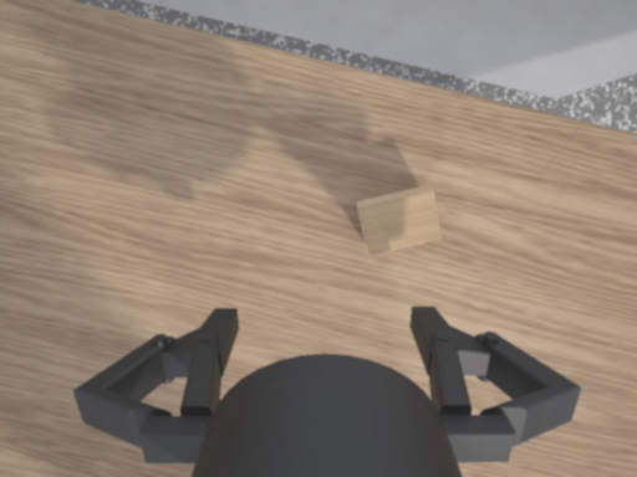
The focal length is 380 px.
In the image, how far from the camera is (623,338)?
0.642 feet

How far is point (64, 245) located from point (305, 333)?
135 millimetres

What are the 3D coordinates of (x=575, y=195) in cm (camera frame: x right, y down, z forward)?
(12.4, -2.1, 18.4)

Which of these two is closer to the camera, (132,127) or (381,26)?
(132,127)

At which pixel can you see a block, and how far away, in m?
(399, 220), 0.163 m

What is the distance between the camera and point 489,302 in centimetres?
19.5

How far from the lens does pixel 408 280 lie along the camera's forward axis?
0.640 ft

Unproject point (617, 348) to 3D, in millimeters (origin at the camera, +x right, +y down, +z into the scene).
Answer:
(155, 57, 197)

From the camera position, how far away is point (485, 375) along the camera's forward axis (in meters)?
0.122

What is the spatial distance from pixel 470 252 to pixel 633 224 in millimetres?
79

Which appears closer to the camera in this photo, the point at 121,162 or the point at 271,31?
the point at 121,162

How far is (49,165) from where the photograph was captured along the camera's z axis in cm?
19.3

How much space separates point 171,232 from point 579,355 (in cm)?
22.2

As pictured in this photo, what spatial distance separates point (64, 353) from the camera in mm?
211

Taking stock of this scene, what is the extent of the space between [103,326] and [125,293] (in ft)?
0.075

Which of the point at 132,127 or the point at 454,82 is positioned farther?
the point at 454,82

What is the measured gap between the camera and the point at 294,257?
0.196 meters

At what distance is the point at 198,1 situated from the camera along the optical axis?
0.715 meters
